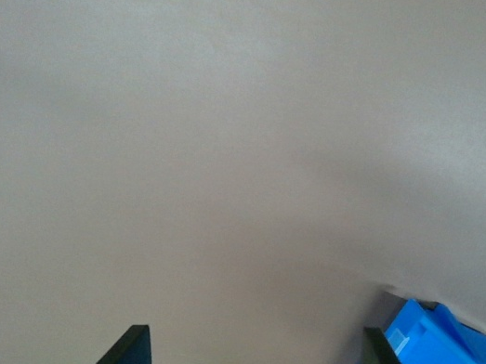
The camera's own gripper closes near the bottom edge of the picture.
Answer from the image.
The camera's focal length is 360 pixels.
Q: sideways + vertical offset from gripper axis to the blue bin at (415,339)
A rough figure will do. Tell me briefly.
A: Go 22 cm to the right and 15 cm down.
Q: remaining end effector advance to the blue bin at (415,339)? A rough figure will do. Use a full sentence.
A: The along-axis distance from the fingertips to the blue bin at (415,339) works out to 35 cm.
